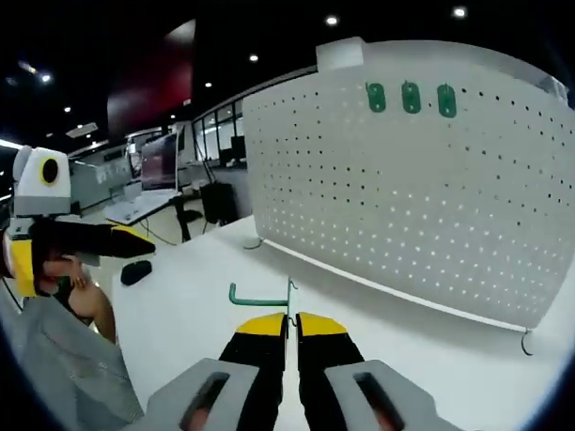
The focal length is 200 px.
[request] How far does the camera sit from the point at (229, 151)?
[reply] 277.0 cm
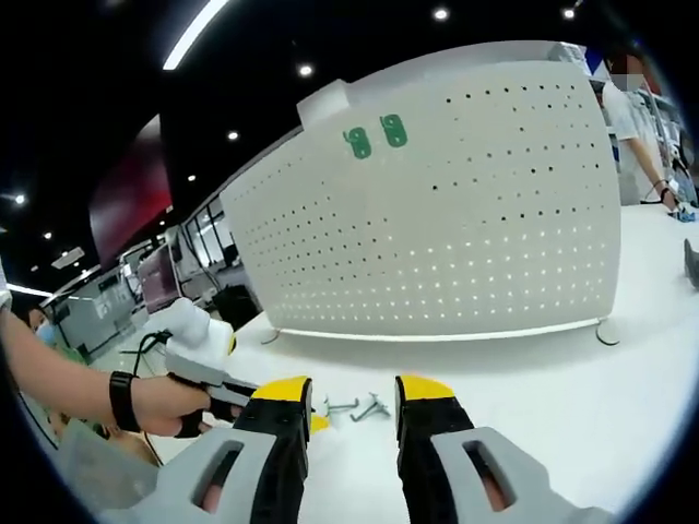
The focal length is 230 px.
[request] How far does the camera sit from the point at (257, 311)?
[reply] 245.9 cm
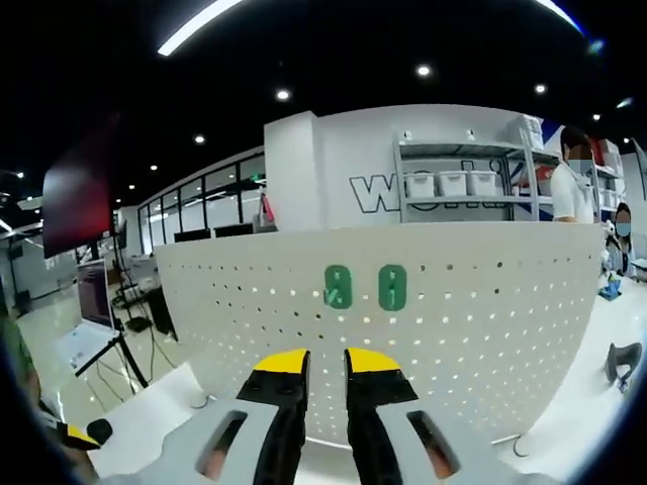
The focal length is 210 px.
[request] How far does the camera sit from the point at (336, 122)?
[reply] 250.3 cm
